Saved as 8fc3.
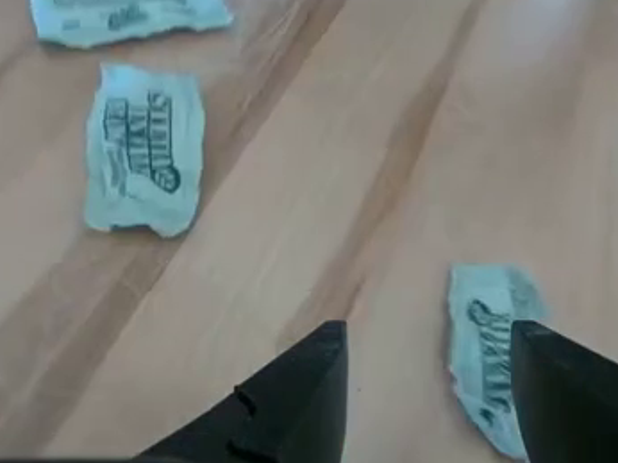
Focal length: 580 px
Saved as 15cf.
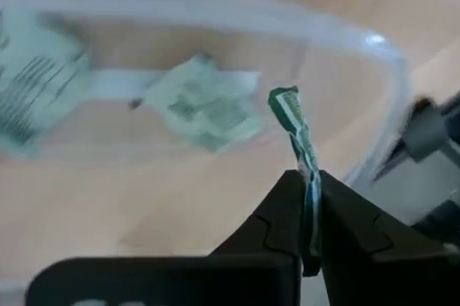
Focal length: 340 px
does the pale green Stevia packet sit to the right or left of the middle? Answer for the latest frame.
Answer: left
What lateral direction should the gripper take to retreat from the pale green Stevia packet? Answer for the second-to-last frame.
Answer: right
